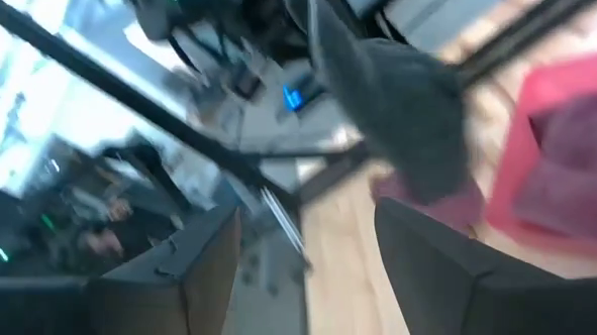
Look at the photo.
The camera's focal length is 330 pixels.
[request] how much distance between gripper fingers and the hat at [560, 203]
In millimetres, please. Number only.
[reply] 378
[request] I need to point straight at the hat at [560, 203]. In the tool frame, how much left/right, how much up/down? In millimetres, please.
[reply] right by 291; down by 114
